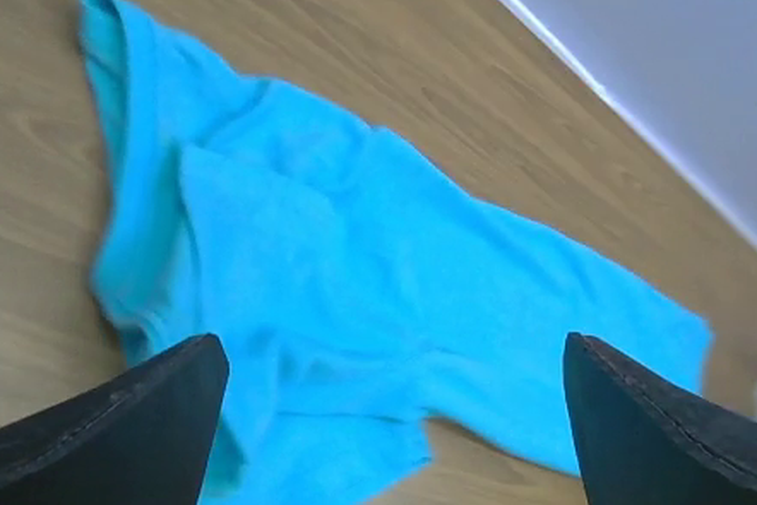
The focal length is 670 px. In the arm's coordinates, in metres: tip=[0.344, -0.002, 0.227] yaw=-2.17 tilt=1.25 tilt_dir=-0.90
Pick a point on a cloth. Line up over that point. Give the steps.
Cloth: at (377, 300)
Where the gripper would land: (98, 398)
Gap right in the picture ≈ 0.155 m
Gap up in the picture ≈ 0.065 m
Picture right, in the arm's axes = (cos(yaw), sin(yaw)) = (cos(-2.17), sin(-2.17)) = (-0.564, -0.826)
Picture up, in the arm's axes = (-sin(yaw), cos(yaw)) = (0.826, -0.564)
Move = gap right × picture right + gap up × picture up = 0.155 × (-0.564, -0.826) + 0.065 × (0.826, -0.564) = (-0.034, -0.165) m
Target = tip + move = (0.344, -0.002) + (-0.034, -0.165) = (0.310, -0.167) m
Length of the move = √((-0.034)² + (-0.165)²) = 0.168 m
Lined up before the move (within 0.02 m)? 0.168 ≥ 0.02, so no
